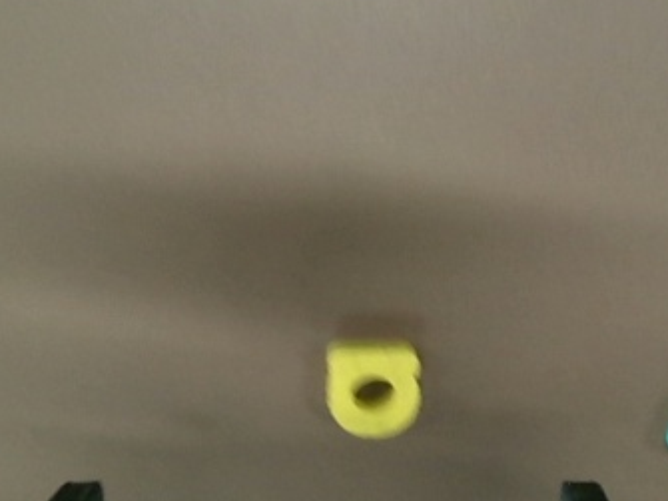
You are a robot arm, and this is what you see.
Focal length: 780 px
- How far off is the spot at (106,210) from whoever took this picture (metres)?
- 0.201 metres
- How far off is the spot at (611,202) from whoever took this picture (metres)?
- 0.203 metres
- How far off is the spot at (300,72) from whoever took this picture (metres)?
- 0.193 metres
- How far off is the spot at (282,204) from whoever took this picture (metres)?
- 0.202 metres
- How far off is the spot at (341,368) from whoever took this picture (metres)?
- 0.208 metres
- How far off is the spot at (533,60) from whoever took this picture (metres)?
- 0.193 metres
